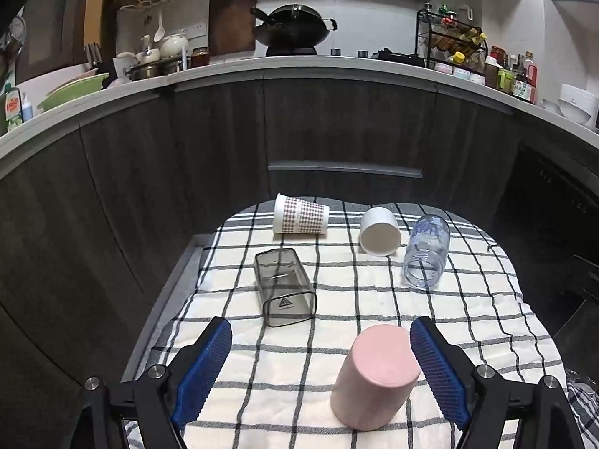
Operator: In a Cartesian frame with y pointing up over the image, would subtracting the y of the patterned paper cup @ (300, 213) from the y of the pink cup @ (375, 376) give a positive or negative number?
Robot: Negative
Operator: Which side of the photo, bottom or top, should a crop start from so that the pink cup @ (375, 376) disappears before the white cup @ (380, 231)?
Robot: Bottom
